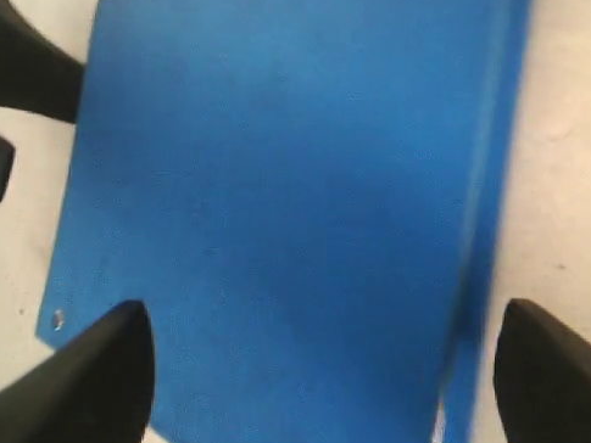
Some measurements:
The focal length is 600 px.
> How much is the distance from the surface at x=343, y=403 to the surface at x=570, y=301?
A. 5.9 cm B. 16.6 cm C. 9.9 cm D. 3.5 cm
A
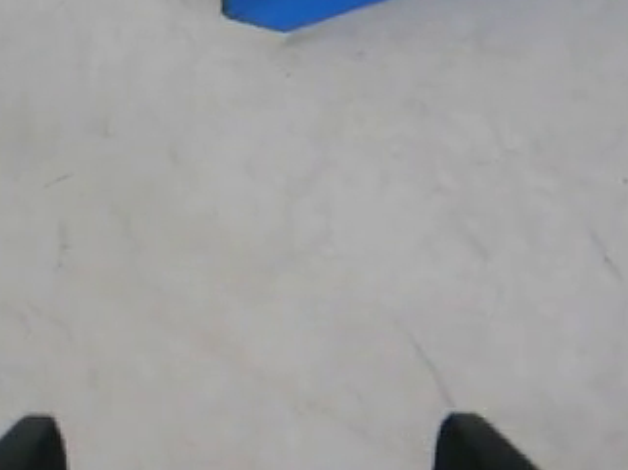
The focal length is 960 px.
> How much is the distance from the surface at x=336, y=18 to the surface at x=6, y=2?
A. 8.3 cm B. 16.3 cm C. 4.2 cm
B
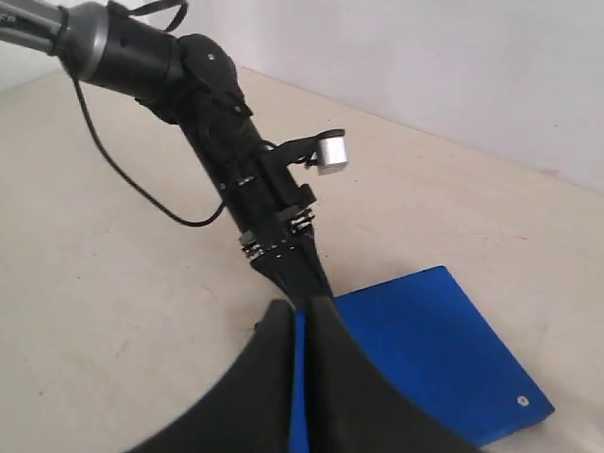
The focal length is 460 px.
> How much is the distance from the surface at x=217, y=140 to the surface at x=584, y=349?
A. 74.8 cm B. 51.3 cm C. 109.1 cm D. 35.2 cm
D
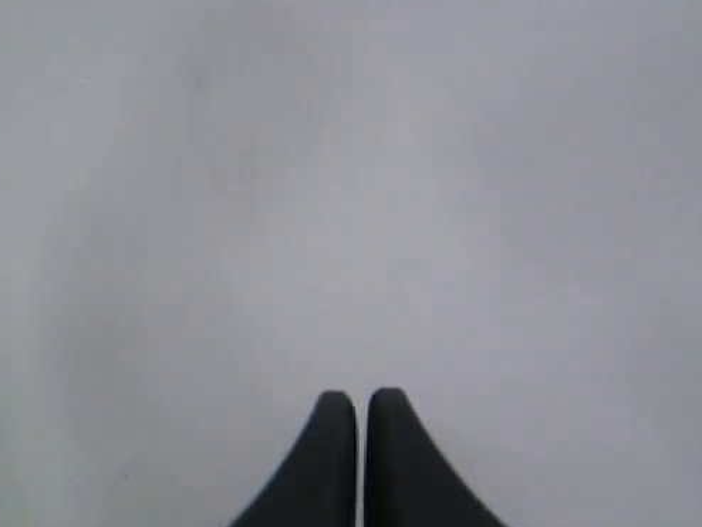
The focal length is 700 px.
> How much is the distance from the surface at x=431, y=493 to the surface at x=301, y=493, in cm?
1.5 cm
